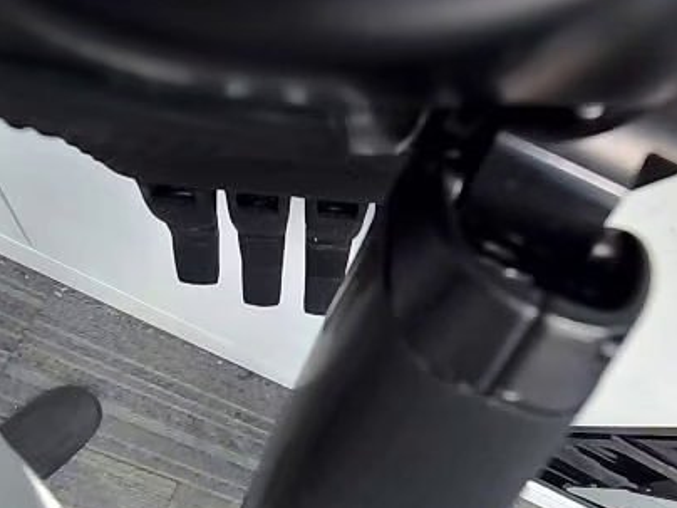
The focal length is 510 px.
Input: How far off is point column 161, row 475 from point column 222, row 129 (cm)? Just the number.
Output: 95.2
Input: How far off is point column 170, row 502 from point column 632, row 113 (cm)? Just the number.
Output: 100.2
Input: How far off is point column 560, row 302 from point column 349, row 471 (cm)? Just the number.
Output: 3.1
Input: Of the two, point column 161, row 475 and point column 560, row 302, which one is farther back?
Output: point column 161, row 475
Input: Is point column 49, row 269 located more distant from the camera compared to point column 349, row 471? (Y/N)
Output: Y
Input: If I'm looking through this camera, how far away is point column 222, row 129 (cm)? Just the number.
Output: 6.3
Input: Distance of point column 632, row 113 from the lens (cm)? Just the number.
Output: 5.5
